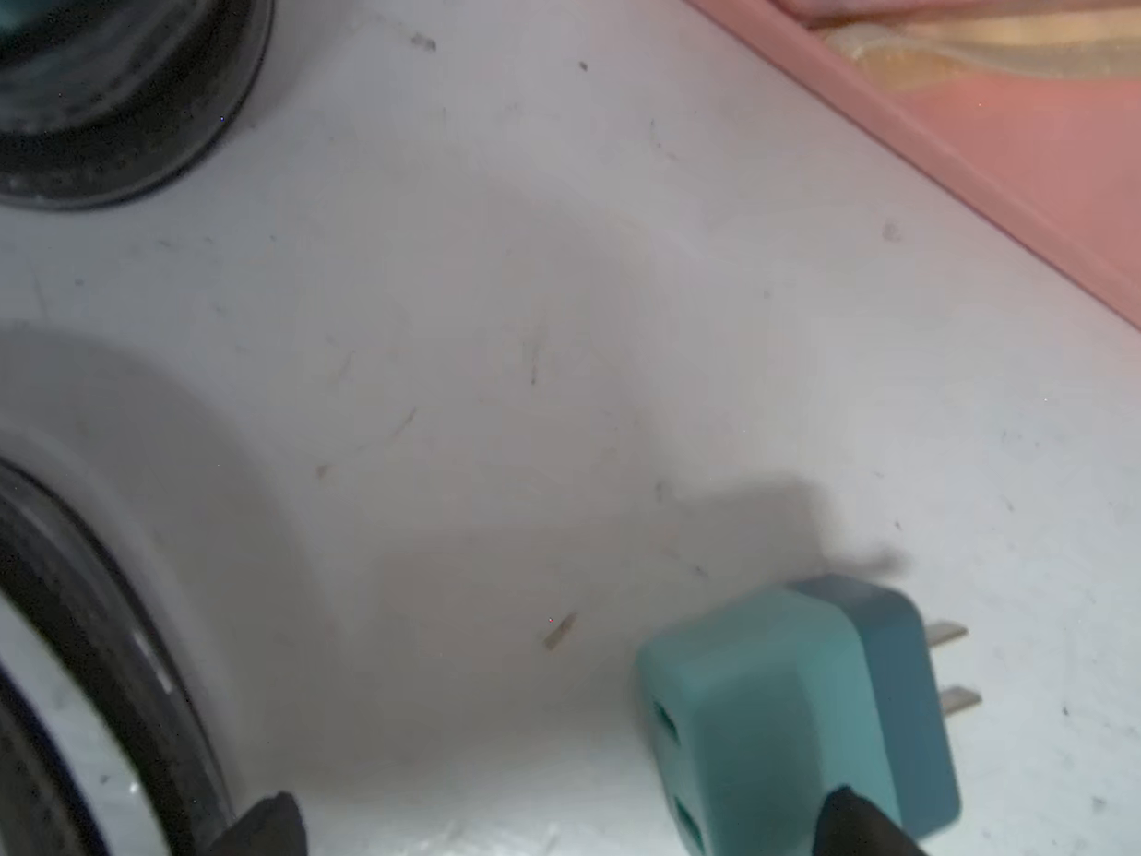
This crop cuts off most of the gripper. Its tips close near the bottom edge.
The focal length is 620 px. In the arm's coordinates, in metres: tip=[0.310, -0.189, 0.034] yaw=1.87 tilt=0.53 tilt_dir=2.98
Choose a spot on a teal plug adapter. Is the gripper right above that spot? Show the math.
Teal plug adapter: at (797, 739)
Going straight down, the gripper lands at: (526, 761)
Gap right in the picture ≈ 0.039 m
Gap up in the picture ≈ 0.010 m
Picture right, in the arm's axes = (cos(yaw), sin(yaw)) = (cos(1.87), sin(1.87)) = (-0.295, 0.956)
Picture up, in the arm's axes = (-sin(yaw), cos(yaw)) = (-0.956, -0.295)
Move = gap right × picture right + gap up × picture up = 0.039 × (-0.295, 0.956) + 0.010 × (-0.956, -0.295) = (-0.021, 0.034) m
Goal = tip + move = (0.310, -0.189) + (-0.021, 0.034) = (0.289, -0.155) m
Length of the move = √((-0.021)² + 0.034²) = 0.040 m
Lined up (within 0.02 m)? 0.040 ≥ 0.02, so no
